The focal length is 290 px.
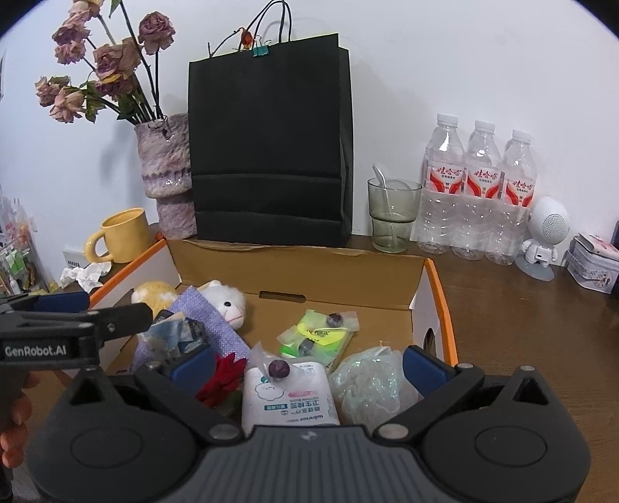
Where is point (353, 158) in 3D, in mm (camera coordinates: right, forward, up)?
(72, 446, 200)

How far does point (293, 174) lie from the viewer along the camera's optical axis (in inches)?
15.15

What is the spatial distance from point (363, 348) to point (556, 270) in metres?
0.436

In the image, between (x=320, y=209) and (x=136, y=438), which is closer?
(x=136, y=438)

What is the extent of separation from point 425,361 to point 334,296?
0.225 m

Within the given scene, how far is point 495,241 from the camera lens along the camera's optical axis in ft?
1.321

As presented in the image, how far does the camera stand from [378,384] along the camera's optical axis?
176 mm

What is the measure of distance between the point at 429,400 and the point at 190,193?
535 millimetres

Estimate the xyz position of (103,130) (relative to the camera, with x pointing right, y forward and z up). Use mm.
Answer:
(-576, 570, 414)

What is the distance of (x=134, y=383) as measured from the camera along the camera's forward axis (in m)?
0.075

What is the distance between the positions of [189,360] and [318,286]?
0.767 ft

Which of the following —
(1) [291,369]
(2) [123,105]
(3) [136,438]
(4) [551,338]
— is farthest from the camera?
(2) [123,105]

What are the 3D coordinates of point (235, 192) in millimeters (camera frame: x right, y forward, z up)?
(-117, 427, 136)

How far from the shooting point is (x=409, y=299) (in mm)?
313

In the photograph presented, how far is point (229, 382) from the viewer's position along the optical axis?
18.9 cm

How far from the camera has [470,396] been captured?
7.2 centimetres

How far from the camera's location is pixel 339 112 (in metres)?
0.317

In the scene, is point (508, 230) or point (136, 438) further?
point (508, 230)

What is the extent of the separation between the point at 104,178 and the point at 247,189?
1.905 feet

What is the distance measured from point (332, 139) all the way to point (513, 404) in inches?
13.95

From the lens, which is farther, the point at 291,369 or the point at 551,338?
the point at 551,338

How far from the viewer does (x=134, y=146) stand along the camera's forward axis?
1.873 feet

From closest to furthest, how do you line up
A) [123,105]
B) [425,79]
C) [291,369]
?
[291,369] → [425,79] → [123,105]
